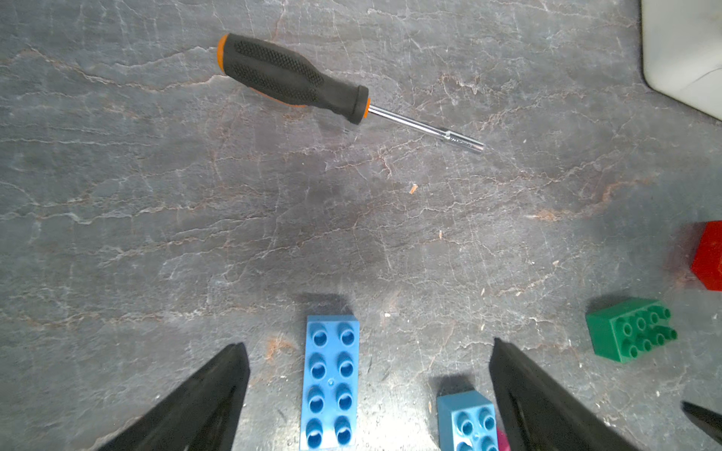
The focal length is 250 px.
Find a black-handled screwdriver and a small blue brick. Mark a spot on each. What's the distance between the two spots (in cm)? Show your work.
Black-handled screwdriver: at (292, 74), depth ≈ 15.4 cm
Small blue brick: at (467, 421), depth ≈ 15.6 cm
Difference in the image plane ≈ 22.8 cm
Depth difference = 15.6 − 15.4 = 0.2 cm
Distance = √(difference in the image plane² + depth difference²) = √(22.8² + 0.2²) = 22.8 cm
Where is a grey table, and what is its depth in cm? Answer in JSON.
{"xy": [156, 196], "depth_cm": 15.5}
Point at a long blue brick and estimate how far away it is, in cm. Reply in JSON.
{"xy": [329, 382], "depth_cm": 14.4}
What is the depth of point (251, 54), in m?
0.15
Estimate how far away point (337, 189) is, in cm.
18.1
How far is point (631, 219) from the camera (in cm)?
24.5
